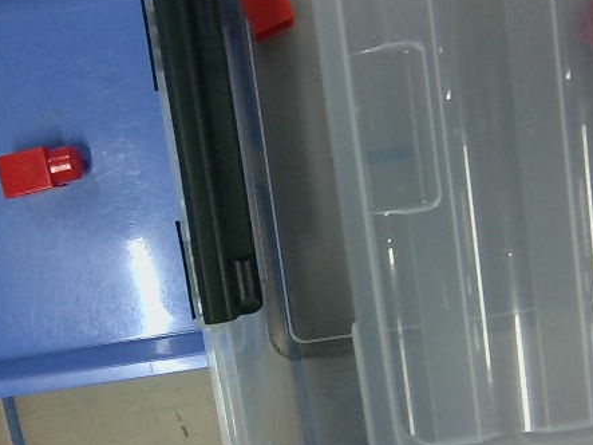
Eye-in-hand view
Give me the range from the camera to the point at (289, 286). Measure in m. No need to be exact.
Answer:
0.49 m
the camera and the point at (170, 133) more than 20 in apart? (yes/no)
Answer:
No
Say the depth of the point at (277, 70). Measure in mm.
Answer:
479 mm
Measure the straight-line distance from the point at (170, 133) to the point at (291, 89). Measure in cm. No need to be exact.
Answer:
18 cm
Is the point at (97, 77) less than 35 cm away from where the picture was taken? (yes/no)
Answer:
No
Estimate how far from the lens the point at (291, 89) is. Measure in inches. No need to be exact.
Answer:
19 in
